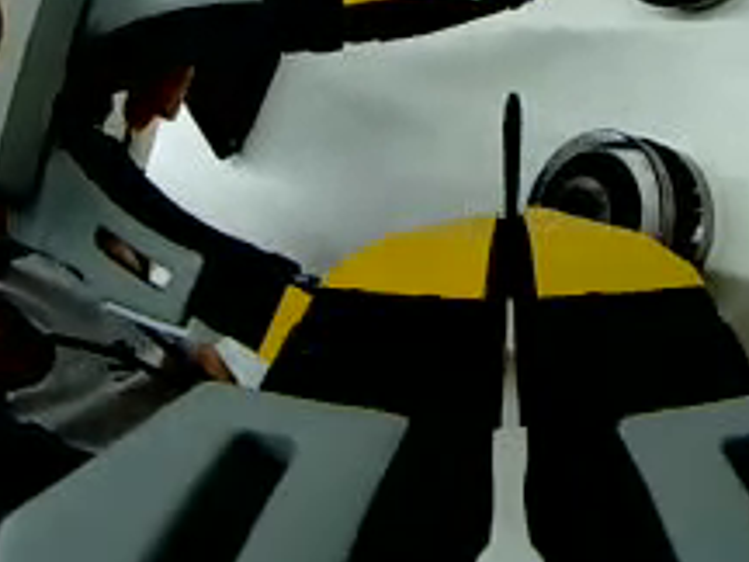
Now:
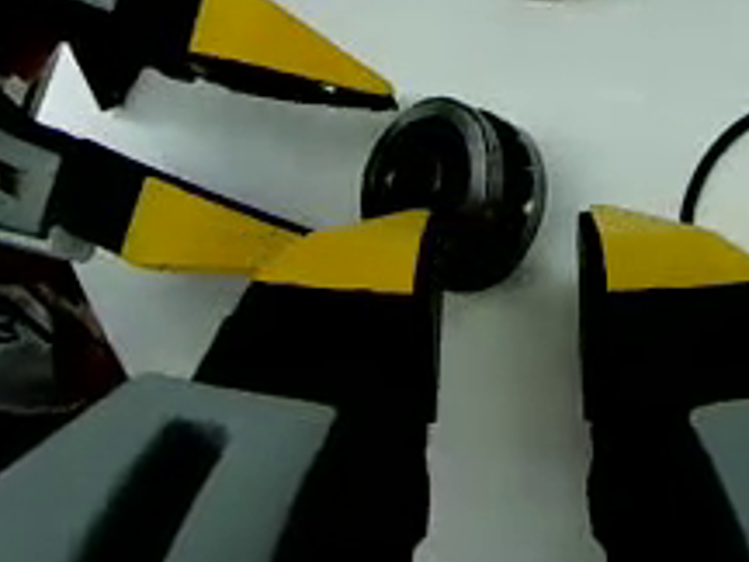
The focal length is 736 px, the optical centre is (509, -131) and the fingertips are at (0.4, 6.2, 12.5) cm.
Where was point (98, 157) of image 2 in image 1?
[242, 256]
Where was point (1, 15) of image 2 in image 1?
[134, 61]
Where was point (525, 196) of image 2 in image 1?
[694, 223]
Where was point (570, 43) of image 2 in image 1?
[729, 64]
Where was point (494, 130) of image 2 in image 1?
[659, 158]
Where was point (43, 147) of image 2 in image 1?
[186, 246]
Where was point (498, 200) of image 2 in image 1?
[670, 229]
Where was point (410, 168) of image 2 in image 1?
[576, 203]
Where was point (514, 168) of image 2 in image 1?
[684, 196]
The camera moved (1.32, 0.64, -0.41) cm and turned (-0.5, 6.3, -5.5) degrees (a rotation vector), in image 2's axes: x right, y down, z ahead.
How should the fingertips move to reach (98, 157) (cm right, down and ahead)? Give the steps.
Same point in image 1: (242, 256)
Lens distortion: too large to triangulate
Depth by eye ~ 13.3 cm
Right of the camera ~ -8.9 cm
Down from the camera ~ 6.3 cm
From the fingertips = (right, down, depth) - fingertips = (-8.9, 6.3, 13.3) - (0.4, 6.2, 12.5) = (-9.3, 0.1, 0.8) cm
Between the fingers? no
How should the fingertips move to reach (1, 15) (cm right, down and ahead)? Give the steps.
Same point in image 1: (134, 61)
Lens distortion: too large to triangulate
Depth by eye ~ 15.8 cm
Right of the camera ~ -13.4 cm
Down from the camera ~ 3.9 cm
From the fingertips = (right, down, depth) - fingertips = (-13.4, 3.9, 15.8) - (0.4, 6.2, 12.5) = (-13.8, -2.3, 3.3) cm
Between the fingers? no
